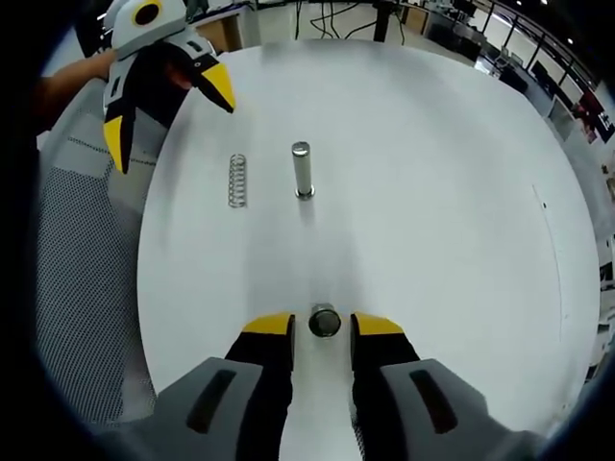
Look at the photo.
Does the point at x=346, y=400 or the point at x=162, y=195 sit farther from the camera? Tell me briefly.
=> The point at x=162, y=195 is further.
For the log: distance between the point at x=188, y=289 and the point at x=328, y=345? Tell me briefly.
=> ~4.8 inches
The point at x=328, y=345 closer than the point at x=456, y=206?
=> Yes.
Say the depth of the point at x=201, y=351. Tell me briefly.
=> Looks like 4.9 inches.
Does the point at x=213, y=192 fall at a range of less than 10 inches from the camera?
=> Yes.
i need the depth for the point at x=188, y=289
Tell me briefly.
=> Maybe 5.6 inches.
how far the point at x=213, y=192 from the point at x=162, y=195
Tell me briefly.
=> Close to 2.8 inches.
